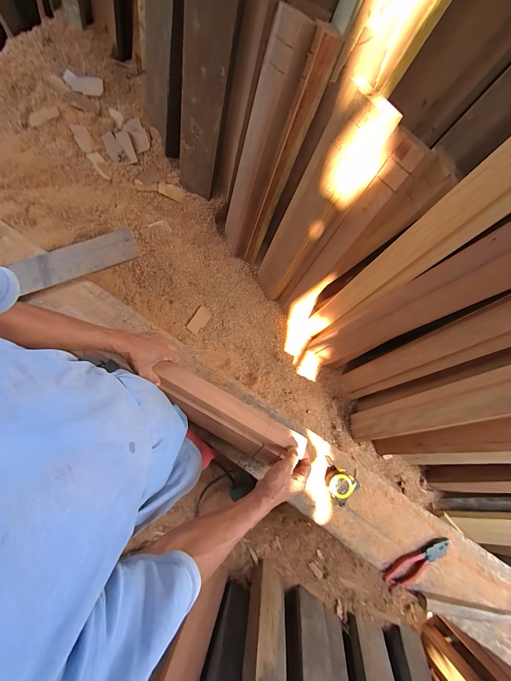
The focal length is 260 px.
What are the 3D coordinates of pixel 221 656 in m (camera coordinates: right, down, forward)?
(-0.109, 1.016, 0.898)

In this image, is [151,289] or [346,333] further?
[151,289]

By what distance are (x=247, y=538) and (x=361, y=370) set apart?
2.895 ft

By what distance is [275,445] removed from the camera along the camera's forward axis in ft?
1.947

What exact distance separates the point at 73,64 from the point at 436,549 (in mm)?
1751

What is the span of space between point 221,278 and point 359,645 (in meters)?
1.439

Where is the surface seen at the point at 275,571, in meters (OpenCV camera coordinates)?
(0.084, 0.940, 1.125)

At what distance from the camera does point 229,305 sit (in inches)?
39.16

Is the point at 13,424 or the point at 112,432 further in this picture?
the point at 112,432

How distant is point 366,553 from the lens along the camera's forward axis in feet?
2.196

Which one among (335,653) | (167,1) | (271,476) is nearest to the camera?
(271,476)

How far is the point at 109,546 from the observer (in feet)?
0.820

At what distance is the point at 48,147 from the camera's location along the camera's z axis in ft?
2.659

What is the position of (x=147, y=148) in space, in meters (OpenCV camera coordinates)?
(-0.376, -0.677, 0.883)

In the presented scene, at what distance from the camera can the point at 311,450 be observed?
716mm

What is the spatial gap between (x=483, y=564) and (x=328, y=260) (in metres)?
0.867

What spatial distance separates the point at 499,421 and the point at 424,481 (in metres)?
0.613

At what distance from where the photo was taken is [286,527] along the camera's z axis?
117.8cm

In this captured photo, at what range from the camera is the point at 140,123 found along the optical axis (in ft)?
2.855

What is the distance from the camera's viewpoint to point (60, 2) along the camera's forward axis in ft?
2.524

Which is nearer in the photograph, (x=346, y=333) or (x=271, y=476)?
(x=271, y=476)

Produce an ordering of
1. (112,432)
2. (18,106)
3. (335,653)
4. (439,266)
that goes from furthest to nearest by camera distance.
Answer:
(335,653), (18,106), (439,266), (112,432)

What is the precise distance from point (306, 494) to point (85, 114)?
4.419 ft
